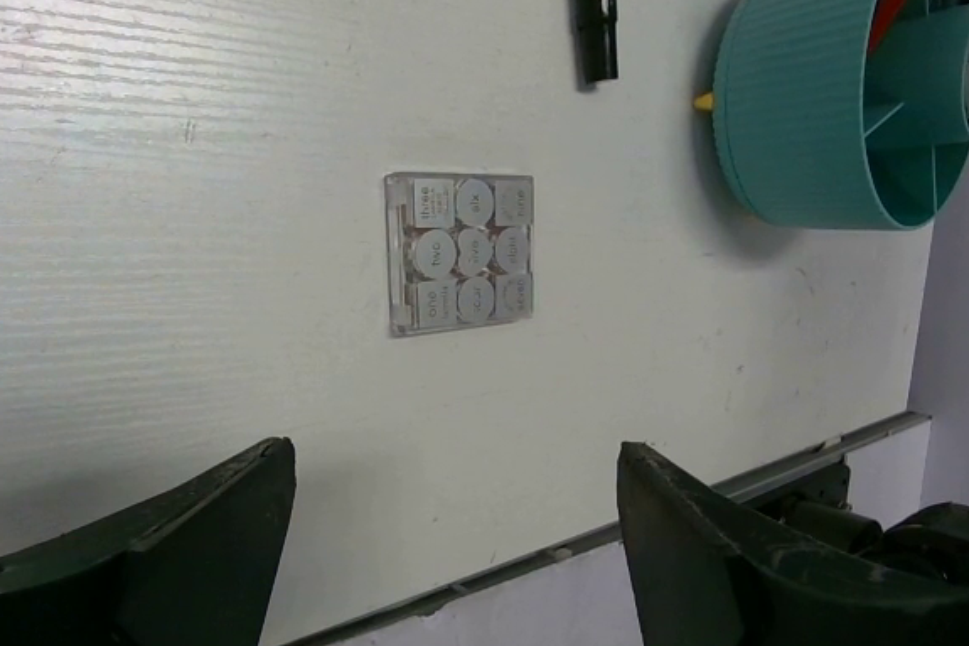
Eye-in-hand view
Query: Sideways adjustment for the metal rail at pixel <583, 545>?
[A] 66 millimeters to the left
[B] 66 millimeters to the right
Result: [B]
Query: Would the hand remain short of the metal rail at pixel <583, 545> following a 150 millimeters forward move along its axis?
[A] No
[B] Yes
Result: [A]
